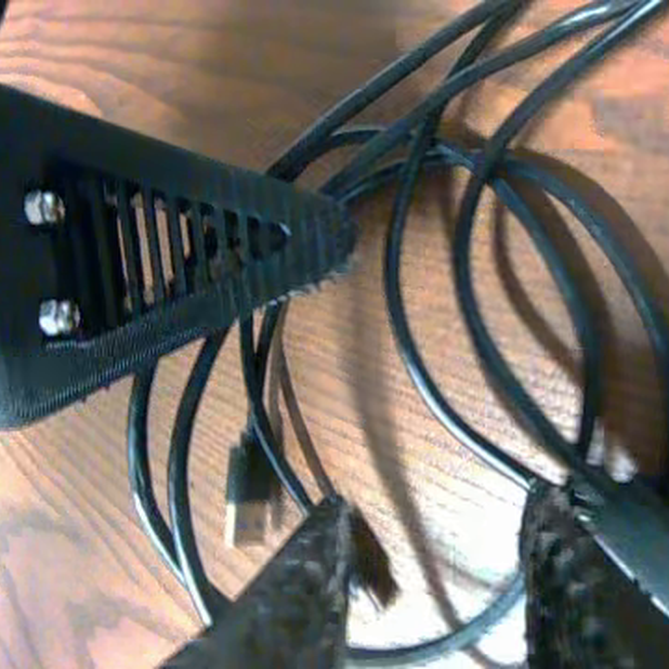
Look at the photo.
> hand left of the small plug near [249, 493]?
no
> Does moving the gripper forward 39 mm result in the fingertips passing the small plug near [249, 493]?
no
